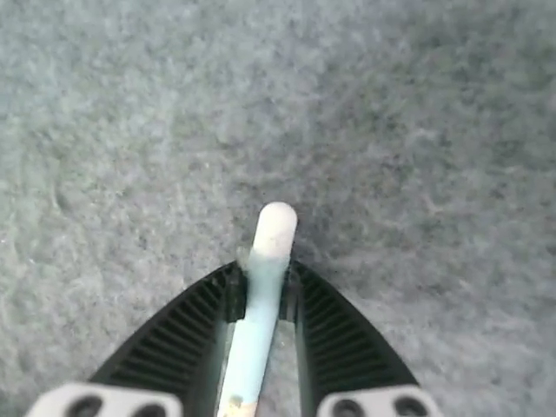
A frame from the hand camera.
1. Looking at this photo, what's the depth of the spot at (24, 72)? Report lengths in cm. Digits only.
13.6
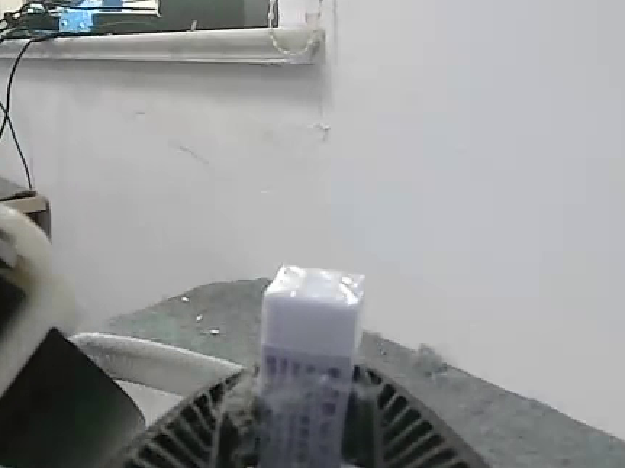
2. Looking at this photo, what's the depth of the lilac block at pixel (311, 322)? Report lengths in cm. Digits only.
11.1
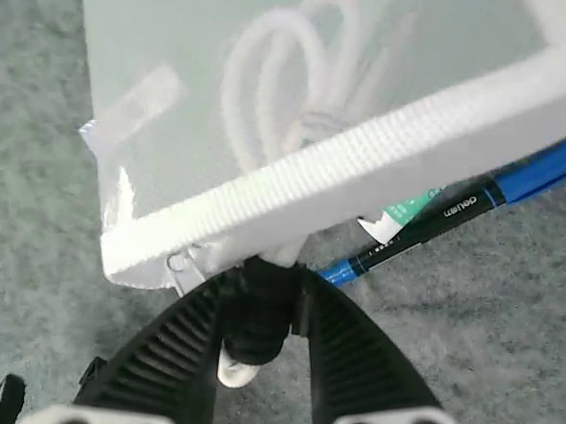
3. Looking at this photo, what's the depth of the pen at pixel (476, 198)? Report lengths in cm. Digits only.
19.8
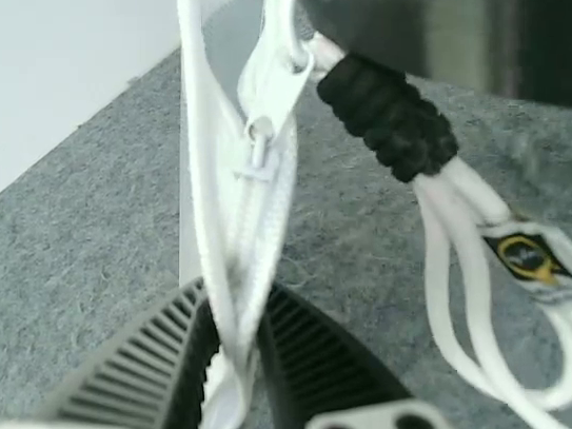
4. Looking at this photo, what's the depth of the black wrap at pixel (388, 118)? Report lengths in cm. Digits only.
11.7
